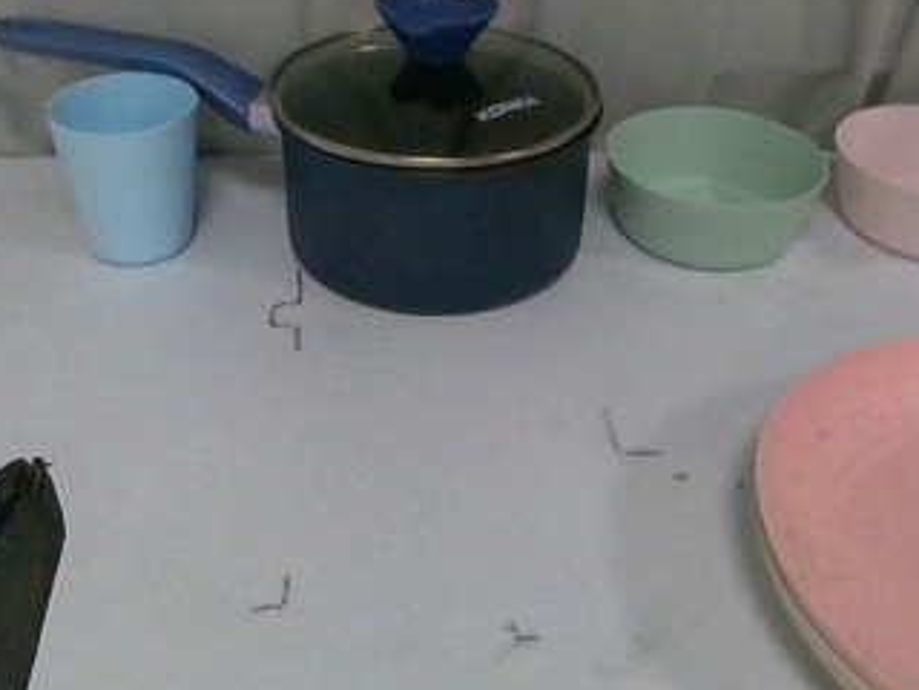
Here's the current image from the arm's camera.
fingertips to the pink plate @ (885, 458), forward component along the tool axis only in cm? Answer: 28.0 centimeters.
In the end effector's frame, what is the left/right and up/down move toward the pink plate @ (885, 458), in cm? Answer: 19.3 centimeters right, 24.6 centimeters down.
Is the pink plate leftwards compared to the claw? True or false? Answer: False.
